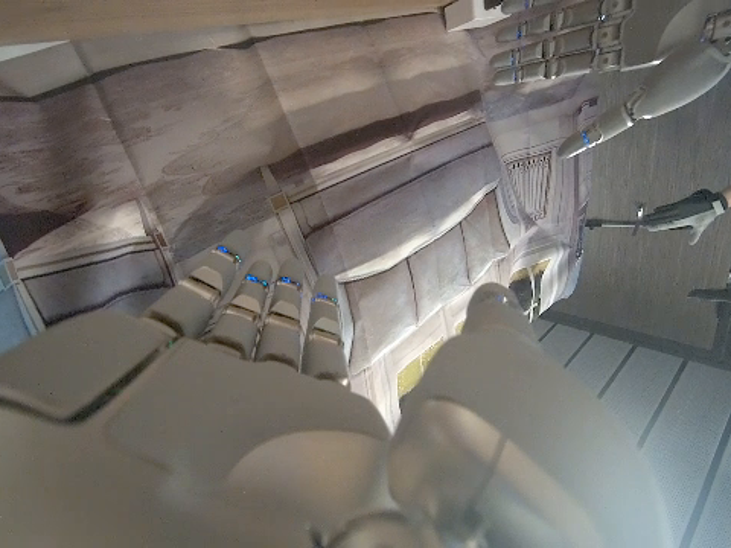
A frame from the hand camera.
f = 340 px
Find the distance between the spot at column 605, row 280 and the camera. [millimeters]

2194 millimeters

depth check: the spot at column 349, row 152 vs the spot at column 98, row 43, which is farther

the spot at column 349, row 152

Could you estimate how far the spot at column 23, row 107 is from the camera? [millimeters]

360 millimeters

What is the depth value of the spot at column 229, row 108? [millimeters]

493 millimeters

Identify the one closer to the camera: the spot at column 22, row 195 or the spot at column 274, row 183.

the spot at column 22, row 195

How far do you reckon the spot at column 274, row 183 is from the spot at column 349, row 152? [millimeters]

141 millimeters

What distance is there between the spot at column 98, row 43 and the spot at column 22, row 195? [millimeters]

197 millimeters

